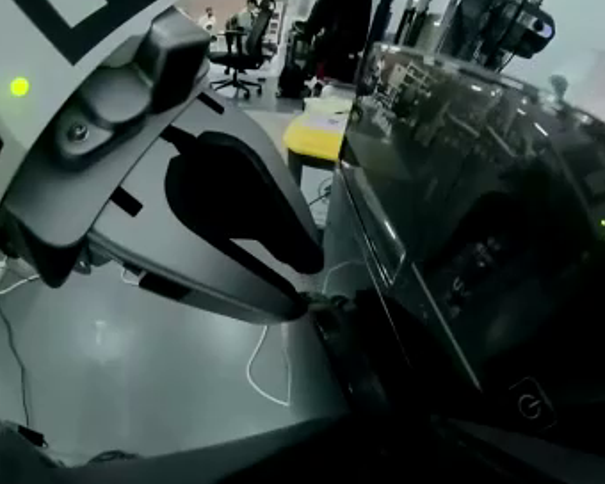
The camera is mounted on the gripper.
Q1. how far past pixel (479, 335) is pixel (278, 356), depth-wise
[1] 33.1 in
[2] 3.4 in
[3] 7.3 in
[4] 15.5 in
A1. [1] 33.1 in

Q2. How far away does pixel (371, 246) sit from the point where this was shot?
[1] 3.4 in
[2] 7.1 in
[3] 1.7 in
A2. [2] 7.1 in

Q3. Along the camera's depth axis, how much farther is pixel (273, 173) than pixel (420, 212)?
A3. 1.0 in.

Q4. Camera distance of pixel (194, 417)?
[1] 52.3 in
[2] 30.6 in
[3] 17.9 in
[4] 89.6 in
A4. [2] 30.6 in

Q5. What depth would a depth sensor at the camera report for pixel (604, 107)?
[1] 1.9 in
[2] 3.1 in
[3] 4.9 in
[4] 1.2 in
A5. [3] 4.9 in

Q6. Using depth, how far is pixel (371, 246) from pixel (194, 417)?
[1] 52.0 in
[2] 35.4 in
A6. [2] 35.4 in

